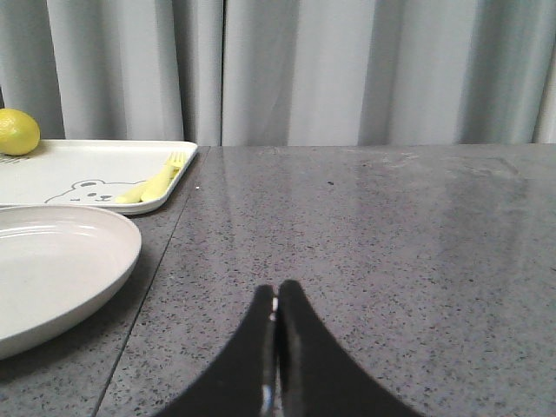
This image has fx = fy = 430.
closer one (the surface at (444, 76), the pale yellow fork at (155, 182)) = the pale yellow fork at (155, 182)
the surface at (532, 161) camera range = 638 mm
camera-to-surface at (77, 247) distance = 358 mm
